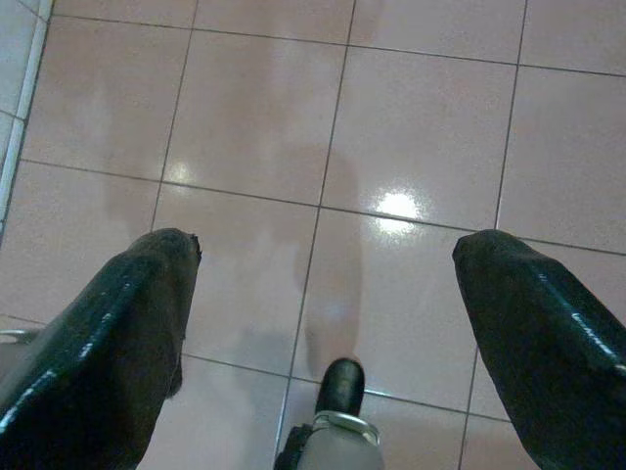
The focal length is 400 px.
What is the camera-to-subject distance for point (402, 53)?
2.192 feet

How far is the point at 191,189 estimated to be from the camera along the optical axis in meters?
0.695

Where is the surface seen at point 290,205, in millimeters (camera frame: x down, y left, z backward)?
(-48, 37, -670)

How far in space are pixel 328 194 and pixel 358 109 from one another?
15.5 centimetres

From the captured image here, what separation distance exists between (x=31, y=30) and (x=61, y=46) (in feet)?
0.176

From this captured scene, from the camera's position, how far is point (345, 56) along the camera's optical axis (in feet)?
2.229

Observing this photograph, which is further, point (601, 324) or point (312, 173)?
point (312, 173)

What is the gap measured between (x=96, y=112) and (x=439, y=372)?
0.759 metres

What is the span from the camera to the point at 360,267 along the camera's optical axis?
25.27 inches

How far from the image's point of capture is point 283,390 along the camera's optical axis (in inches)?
25.50

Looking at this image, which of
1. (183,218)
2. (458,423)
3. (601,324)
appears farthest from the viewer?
(183,218)

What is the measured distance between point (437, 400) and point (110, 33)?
2.866 ft

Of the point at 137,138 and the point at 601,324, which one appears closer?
the point at 601,324

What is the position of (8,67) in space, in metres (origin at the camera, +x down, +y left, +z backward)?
(-0.303, 0.552, -0.709)

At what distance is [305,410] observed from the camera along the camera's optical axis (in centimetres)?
64.1

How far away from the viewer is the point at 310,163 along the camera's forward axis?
67.1cm

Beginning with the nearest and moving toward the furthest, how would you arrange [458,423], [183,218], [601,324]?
[601,324]
[458,423]
[183,218]

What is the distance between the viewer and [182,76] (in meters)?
0.714

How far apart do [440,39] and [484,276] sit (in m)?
0.693

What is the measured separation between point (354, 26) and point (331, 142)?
0.694ft

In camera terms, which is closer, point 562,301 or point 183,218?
point 562,301

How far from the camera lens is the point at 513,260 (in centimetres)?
7.7

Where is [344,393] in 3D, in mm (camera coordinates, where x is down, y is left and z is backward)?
(237, -48, -581)
